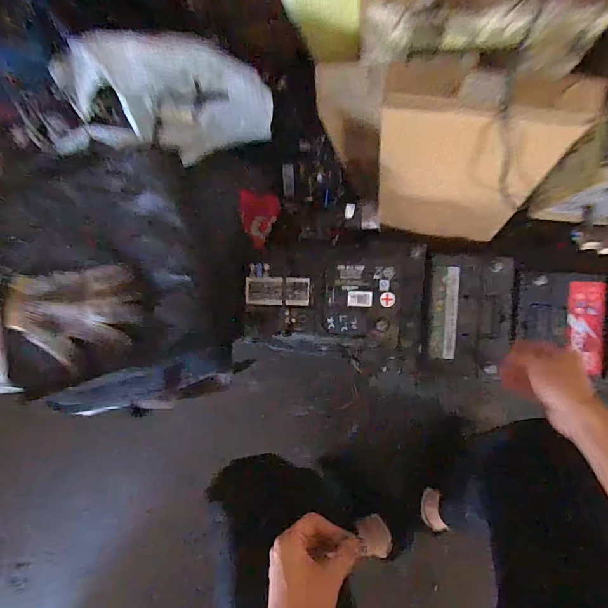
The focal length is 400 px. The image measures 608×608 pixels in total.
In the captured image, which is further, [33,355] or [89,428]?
[89,428]

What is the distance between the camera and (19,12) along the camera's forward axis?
0.585m

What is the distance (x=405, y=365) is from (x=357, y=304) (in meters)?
0.391

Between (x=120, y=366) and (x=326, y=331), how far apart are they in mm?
330

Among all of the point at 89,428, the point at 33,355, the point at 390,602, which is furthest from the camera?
the point at 89,428

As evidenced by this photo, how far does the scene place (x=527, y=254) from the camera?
81.0 cm

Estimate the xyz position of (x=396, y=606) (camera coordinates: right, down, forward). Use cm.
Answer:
(21.0, 68.7, 91.6)

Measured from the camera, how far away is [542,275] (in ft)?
2.665

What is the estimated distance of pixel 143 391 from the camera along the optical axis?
57.9cm

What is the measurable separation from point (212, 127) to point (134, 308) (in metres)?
0.292

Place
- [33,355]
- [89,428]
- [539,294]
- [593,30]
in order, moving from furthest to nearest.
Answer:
[89,428] → [539,294] → [33,355] → [593,30]

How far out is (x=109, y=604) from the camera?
1.351 metres

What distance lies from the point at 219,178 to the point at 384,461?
0.779m

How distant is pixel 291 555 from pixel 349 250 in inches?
24.04

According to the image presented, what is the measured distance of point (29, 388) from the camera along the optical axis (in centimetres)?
61.0

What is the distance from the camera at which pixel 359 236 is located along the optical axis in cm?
87.6

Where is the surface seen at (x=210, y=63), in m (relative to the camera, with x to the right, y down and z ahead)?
(-0.133, -0.342, 0.572)

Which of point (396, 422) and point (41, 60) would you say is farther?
point (396, 422)

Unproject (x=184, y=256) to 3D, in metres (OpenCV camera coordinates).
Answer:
(-0.181, -0.072, 0.612)

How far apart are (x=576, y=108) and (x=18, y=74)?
2.444 feet

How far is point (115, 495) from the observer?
59.17 inches

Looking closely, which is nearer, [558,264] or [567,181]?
[567,181]

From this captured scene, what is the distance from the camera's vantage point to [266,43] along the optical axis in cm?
69.1
